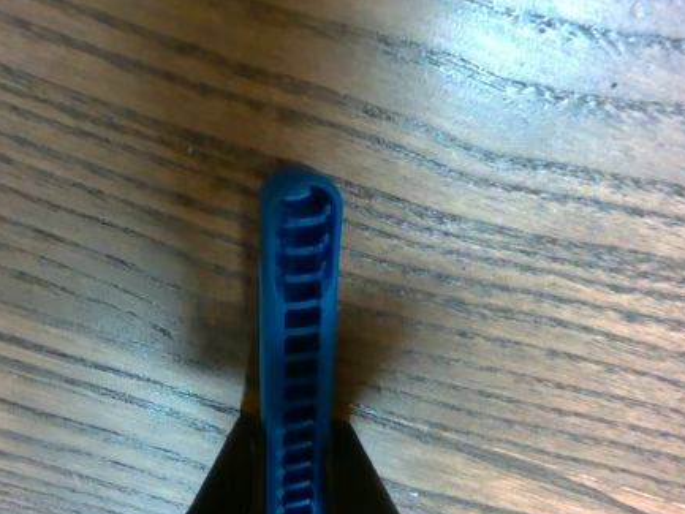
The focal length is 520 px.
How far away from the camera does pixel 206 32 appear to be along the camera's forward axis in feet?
0.226

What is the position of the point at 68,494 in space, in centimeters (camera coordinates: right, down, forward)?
(-5.6, 4.8, 9.9)

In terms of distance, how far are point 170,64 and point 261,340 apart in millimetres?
44

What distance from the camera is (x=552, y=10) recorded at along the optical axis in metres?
0.070

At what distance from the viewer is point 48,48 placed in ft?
0.224

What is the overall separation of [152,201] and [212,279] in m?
0.016

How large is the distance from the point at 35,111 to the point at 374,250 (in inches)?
2.15

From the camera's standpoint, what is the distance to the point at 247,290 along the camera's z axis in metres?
0.084

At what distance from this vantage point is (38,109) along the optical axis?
0.234 ft

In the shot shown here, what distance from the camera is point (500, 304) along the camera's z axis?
87mm

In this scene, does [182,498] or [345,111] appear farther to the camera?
[182,498]

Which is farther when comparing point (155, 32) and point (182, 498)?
point (182, 498)

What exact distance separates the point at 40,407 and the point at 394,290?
0.226 ft

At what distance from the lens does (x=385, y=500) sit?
6.5cm

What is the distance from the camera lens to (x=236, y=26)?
0.226 feet

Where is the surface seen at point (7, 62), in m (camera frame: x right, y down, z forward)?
(-0.047, -0.028, 0.069)

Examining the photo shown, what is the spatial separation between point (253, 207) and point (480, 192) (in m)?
0.034

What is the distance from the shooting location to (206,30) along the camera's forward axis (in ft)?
0.225

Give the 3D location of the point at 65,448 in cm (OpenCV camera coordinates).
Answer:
(-5.4, 3.7, 9.5)

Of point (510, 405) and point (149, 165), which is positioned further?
point (510, 405)

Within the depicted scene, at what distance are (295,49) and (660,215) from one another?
0.061 metres
